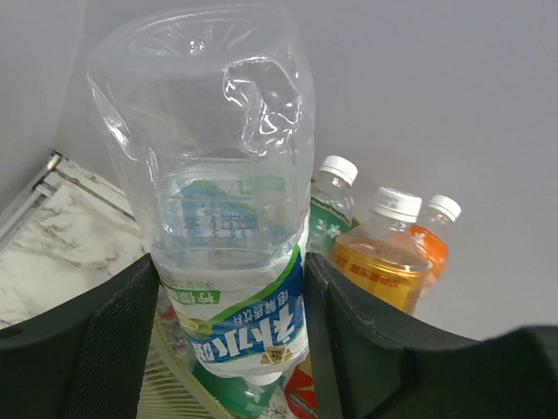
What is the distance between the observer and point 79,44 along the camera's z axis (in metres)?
0.419

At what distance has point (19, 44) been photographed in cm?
31.0

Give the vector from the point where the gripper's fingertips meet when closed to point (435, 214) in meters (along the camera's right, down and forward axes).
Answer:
(0.173, -0.015, 0.239)

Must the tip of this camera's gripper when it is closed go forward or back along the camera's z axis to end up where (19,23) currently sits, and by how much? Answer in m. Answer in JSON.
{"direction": "forward", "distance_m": 0.143}

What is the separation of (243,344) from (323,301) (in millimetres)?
53

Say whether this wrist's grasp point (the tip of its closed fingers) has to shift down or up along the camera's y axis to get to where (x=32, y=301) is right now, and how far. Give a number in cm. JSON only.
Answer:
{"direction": "down", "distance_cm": 9.7}

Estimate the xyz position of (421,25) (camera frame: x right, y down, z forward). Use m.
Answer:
(0.120, -0.155, 0.329)

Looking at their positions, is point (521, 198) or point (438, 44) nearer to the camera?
point (438, 44)

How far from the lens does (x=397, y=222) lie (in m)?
0.262

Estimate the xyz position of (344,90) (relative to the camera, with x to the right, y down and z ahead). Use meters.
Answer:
(0.065, -0.118, 0.384)

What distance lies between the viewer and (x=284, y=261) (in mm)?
129

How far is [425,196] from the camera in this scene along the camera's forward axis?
0.456 m

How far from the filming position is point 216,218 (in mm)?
123

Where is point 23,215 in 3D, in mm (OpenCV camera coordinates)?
(-359, 8, 502)

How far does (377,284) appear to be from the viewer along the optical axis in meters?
0.247

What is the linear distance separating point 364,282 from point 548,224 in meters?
0.313

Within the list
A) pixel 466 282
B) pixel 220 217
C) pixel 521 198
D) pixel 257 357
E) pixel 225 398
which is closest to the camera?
pixel 220 217

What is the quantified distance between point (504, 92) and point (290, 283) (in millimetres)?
322

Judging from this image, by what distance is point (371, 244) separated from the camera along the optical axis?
0.258 metres

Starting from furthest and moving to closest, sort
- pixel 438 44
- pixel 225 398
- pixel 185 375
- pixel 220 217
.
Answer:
pixel 438 44 → pixel 225 398 → pixel 185 375 → pixel 220 217

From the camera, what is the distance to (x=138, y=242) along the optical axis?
0.574 meters

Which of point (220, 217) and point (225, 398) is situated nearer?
point (220, 217)

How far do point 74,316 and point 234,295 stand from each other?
0.193 feet

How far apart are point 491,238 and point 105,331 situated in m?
0.497

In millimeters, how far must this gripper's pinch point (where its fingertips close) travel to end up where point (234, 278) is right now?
22

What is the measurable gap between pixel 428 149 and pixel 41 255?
49.8 cm
